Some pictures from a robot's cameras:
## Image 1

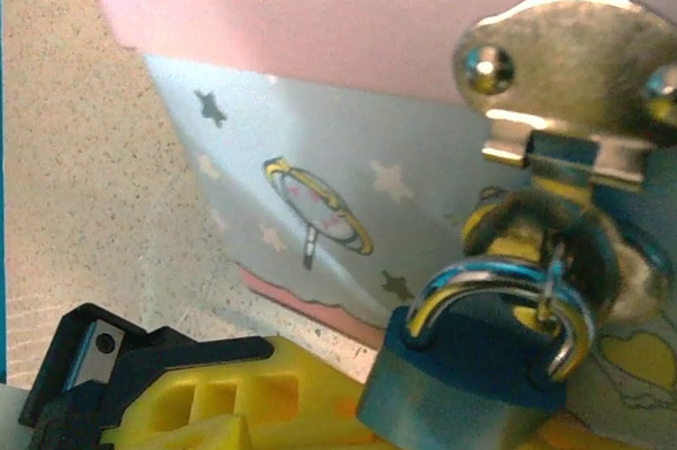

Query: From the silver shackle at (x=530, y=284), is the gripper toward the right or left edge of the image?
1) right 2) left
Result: 2) left
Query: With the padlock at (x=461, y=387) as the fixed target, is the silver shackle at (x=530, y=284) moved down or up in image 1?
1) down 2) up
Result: 1) down
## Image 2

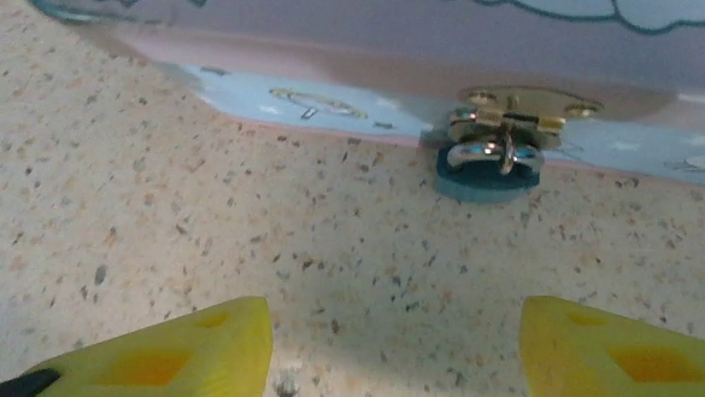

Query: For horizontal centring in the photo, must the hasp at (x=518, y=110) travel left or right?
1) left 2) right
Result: 1) left
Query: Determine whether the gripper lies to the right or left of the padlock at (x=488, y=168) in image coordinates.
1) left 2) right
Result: 1) left
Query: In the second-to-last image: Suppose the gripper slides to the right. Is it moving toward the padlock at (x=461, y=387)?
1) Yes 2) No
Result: 1) Yes
